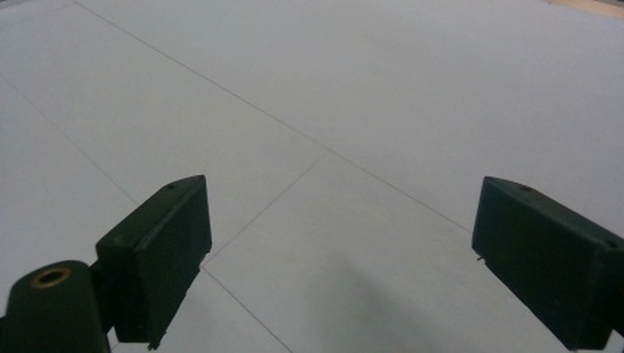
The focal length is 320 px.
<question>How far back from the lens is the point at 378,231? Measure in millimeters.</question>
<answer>153</answer>
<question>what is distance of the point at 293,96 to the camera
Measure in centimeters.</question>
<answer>21.7</answer>
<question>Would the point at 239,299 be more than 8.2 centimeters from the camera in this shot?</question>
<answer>Yes.</answer>
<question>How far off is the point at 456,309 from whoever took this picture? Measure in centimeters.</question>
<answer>13.1</answer>
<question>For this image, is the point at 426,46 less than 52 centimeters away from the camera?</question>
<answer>Yes.</answer>
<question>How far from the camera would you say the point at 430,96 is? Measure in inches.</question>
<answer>8.6</answer>
